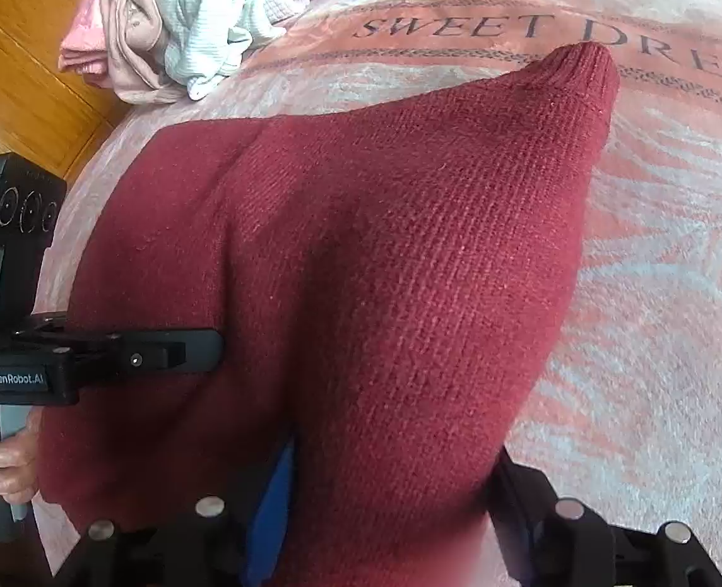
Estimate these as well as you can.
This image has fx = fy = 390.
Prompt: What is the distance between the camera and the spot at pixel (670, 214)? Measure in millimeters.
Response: Its depth is about 128 millimeters.

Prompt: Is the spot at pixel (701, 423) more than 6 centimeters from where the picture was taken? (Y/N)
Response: Y

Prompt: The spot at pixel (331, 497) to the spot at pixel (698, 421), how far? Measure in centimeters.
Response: Straight line: 12.8 centimeters.

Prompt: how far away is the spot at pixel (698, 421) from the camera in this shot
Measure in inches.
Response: I'd estimate 3.6 inches.

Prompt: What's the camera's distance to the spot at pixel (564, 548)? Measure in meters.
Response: Roughly 0.058 meters from the viewpoint.

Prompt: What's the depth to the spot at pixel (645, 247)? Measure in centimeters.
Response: The depth is 12.9 centimeters.

